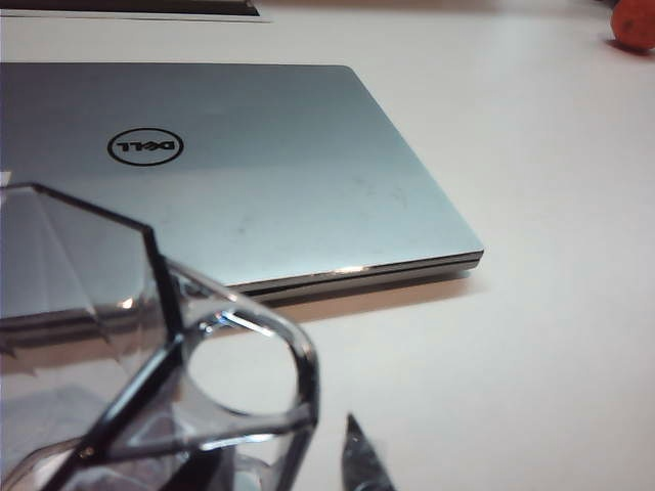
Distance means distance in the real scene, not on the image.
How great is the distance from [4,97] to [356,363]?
26.4cm

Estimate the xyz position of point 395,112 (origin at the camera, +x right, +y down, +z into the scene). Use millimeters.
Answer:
(49, -111, 383)

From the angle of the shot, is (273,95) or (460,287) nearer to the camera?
(460,287)

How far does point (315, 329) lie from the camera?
0.695 ft

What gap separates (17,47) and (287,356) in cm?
36.4

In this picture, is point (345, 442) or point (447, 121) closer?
point (345, 442)

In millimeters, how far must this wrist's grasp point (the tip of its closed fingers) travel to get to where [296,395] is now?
94

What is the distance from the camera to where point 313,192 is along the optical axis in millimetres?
254

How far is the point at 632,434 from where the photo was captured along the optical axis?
19.5 cm

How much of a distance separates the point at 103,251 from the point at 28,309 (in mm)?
37

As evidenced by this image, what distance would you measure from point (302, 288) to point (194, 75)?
207 millimetres

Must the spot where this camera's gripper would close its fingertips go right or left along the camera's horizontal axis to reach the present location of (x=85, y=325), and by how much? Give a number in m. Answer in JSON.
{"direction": "left", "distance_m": 0.091}

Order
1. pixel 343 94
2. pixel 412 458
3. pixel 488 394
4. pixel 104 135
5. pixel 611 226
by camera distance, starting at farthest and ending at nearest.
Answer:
pixel 343 94
pixel 611 226
pixel 104 135
pixel 488 394
pixel 412 458

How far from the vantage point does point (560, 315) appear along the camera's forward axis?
240 mm

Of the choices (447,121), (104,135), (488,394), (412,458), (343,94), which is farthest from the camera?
(447,121)

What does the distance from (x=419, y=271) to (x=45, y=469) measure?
0.170m

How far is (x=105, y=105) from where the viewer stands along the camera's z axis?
28.9 centimetres

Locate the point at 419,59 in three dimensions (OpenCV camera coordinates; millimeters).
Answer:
(84, -190, 475)

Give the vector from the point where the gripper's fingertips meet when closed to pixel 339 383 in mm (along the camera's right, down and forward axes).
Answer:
(11, 19, 99)

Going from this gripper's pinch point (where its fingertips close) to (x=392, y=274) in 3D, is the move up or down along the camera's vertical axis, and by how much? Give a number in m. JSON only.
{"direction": "up", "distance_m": 0.024}

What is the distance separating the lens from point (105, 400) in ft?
0.571

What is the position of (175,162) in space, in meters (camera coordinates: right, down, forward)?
(-0.088, -0.047, 0.256)

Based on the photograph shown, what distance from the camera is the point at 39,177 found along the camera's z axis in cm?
23.1

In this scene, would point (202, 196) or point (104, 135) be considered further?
point (104, 135)

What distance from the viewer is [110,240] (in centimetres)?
20.7

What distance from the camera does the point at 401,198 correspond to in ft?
0.855

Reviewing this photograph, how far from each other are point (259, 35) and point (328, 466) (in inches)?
16.66
